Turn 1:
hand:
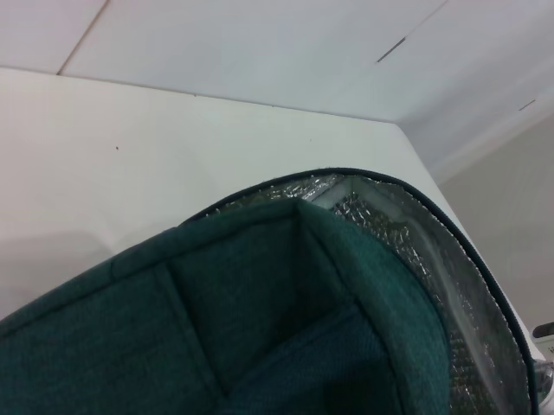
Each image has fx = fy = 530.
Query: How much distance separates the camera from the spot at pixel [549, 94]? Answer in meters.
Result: 1.196 m
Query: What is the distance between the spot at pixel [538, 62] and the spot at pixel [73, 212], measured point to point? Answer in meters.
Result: 0.885 m
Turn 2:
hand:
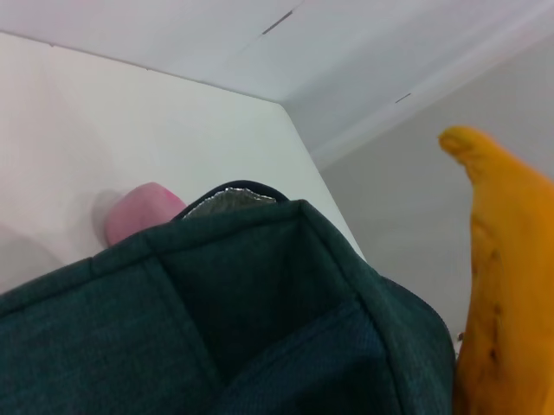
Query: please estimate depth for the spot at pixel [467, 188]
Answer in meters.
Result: 1.478 m
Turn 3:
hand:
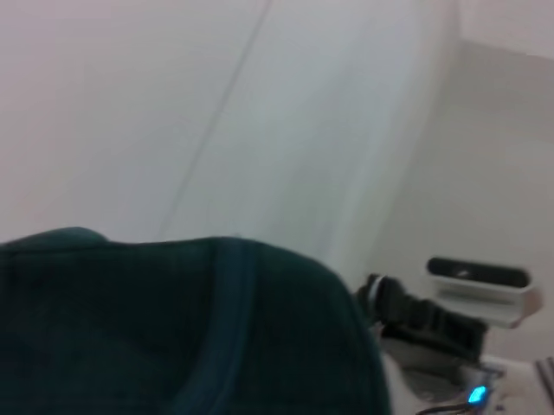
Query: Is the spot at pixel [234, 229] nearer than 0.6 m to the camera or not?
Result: no
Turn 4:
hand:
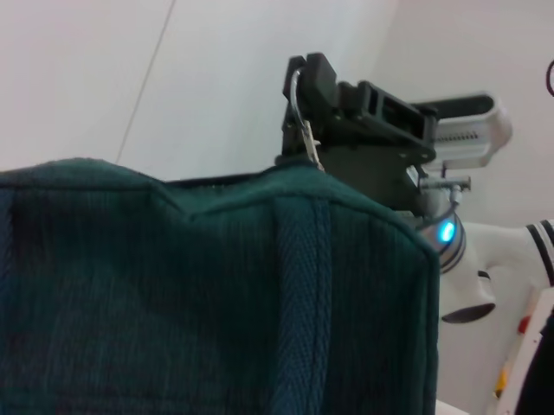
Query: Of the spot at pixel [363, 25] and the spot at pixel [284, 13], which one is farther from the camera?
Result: the spot at pixel [363, 25]
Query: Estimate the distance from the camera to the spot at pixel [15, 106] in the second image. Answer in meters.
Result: 0.391 m
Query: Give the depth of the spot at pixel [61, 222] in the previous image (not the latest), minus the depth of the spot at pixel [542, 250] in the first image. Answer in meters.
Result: -0.909 m
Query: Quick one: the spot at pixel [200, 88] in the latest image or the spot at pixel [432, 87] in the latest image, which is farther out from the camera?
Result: the spot at pixel [432, 87] in the latest image
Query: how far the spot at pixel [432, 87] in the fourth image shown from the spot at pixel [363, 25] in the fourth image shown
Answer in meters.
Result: 0.324 m
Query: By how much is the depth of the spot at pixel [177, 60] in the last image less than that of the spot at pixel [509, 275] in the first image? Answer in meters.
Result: 0.844 m
